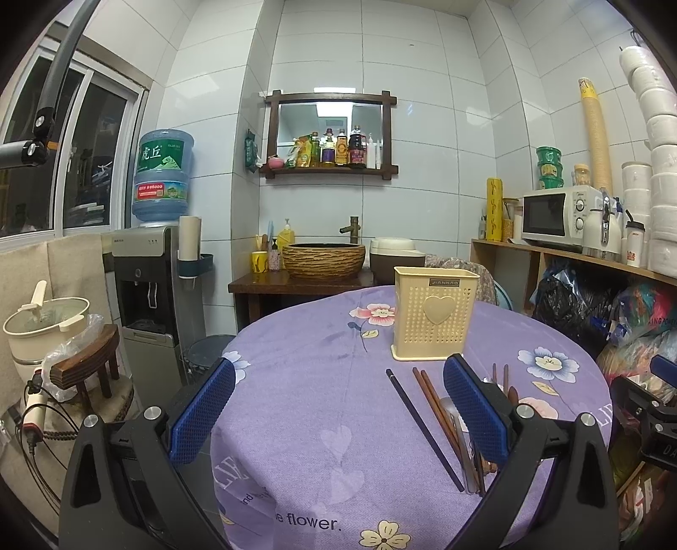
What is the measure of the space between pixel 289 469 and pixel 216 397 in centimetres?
17.7

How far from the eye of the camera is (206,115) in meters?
0.905

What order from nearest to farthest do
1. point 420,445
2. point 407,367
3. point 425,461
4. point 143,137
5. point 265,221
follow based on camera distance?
point 425,461, point 420,445, point 407,367, point 143,137, point 265,221

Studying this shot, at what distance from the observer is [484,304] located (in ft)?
2.367

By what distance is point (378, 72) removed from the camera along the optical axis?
4.007 ft

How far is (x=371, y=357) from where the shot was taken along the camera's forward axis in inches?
17.31

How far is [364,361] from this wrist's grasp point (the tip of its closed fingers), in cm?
31.3

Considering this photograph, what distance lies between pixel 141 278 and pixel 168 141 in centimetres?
54.3

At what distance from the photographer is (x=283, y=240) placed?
1364 millimetres

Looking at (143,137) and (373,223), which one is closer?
(143,137)

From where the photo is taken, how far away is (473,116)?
50.12 inches

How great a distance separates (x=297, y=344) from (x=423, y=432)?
0.975 feet

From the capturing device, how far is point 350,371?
39.7cm

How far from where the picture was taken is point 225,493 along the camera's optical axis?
207 millimetres

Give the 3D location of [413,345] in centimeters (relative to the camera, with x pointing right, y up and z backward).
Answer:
(12.6, -10.4, -42.2)

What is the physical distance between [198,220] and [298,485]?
0.920m

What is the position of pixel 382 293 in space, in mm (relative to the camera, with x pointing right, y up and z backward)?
(134, -30, -799)

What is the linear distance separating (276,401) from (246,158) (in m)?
1.131

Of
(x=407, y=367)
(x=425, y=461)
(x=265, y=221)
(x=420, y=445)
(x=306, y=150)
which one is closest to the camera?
(x=425, y=461)

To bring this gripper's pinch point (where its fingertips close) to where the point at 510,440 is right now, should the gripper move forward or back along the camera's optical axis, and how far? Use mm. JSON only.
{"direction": "back", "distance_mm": 76}

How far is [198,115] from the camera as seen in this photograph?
90.3cm

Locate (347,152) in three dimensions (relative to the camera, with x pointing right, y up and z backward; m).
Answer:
(0.042, 0.702, -1.260)

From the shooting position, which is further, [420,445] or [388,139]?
[388,139]

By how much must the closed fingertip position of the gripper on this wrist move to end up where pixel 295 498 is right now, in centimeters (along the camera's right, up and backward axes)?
(-3.8, -15.3, -3.8)

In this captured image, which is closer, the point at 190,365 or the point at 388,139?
the point at 190,365

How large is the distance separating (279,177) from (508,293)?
150.2 cm

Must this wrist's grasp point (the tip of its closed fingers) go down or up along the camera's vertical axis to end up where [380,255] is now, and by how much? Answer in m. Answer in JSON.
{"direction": "up", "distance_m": 0.144}
